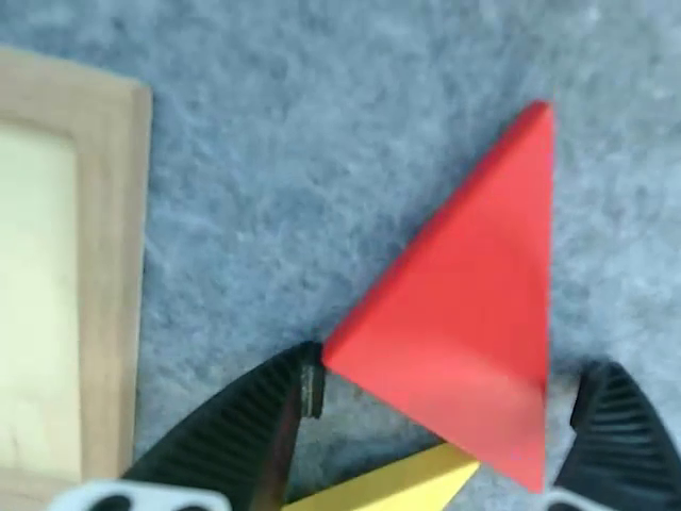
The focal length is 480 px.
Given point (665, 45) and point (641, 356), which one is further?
point (641, 356)

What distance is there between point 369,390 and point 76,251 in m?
0.07

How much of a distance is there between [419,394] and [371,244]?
36 millimetres

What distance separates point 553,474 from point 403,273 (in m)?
0.08

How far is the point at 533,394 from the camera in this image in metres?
0.11

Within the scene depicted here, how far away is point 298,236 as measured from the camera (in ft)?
0.33

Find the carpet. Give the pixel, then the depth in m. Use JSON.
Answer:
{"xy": [320, 128], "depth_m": 0.092}

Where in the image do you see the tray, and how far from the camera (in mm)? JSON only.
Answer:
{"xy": [112, 266], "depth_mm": 96}

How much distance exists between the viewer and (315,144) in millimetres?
93

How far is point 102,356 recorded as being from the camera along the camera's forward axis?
10.7cm

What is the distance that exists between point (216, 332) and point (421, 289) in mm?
50

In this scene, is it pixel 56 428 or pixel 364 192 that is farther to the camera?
pixel 56 428

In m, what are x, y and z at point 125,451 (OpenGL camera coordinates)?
(-0.058, -0.050, -0.123)

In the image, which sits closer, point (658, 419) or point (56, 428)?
point (658, 419)

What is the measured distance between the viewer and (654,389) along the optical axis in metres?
0.12

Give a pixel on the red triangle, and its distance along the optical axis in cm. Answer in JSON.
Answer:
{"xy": [467, 289], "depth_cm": 9.7}

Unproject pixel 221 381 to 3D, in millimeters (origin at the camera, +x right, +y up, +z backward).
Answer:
(-32, -31, -120)

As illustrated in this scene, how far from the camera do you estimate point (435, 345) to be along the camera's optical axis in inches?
4.06

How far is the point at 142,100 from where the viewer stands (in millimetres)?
86

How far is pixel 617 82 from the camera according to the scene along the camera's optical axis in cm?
8.7
